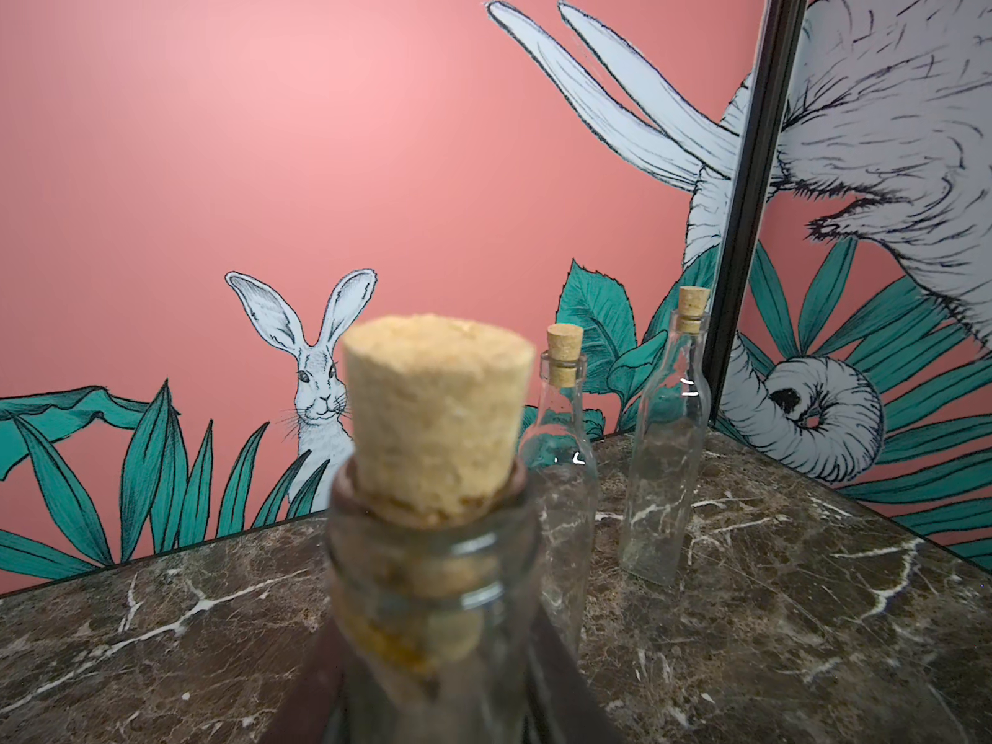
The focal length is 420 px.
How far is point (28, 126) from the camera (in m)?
0.364
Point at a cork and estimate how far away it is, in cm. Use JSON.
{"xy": [438, 373], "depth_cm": 5.4}
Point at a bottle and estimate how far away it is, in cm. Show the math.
Location: (673, 407)
Opposite edges: (644, 578), (695, 287)
Apparent span = √((695 − 644)² + (578 − 287)²) = 295 px
True span ≈ 27.3 cm
Depth = focal length × true span / apparent span = 420 × 27.3 / 295 = 38.9 cm
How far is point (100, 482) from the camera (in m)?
0.462
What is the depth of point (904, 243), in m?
0.503
